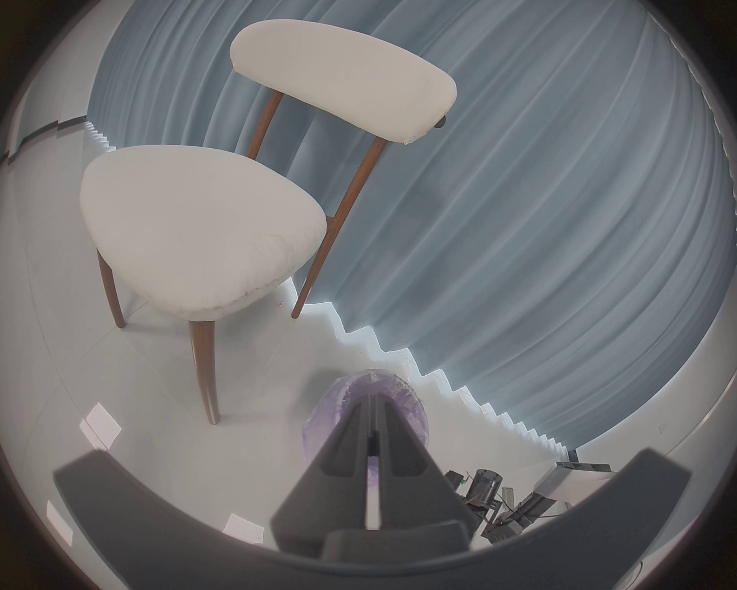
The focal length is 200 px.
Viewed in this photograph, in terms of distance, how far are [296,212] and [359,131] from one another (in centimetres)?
40.1

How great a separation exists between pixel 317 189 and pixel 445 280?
48.7cm

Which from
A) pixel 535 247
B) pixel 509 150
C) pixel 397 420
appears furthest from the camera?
pixel 535 247

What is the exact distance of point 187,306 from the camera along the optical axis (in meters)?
0.120

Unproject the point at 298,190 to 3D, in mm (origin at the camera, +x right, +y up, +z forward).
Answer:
(-143, 213, 363)

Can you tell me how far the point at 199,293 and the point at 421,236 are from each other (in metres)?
0.498

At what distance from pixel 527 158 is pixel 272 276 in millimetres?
680

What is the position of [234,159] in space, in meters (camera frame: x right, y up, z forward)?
(-0.275, 0.280, 0.311)

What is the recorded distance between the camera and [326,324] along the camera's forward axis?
0.763 meters

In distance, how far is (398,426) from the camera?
0.218 feet

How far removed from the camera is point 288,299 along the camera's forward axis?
73.4cm

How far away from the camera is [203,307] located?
0.419 ft

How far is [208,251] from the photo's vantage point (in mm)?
148

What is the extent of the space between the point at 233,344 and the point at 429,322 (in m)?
0.655

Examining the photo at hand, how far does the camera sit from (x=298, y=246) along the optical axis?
0.238m

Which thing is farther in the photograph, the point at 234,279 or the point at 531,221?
the point at 531,221

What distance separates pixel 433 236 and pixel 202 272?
50.9cm

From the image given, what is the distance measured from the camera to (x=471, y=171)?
0.401m

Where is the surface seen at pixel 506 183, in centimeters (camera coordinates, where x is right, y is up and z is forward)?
(39.2, 31.8, 44.8)

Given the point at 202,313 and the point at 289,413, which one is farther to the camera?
the point at 289,413

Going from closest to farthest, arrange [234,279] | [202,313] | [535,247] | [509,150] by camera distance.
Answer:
[202,313] → [234,279] → [509,150] → [535,247]

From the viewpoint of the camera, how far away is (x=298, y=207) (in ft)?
1.005

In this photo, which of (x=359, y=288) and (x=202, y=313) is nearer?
(x=202, y=313)
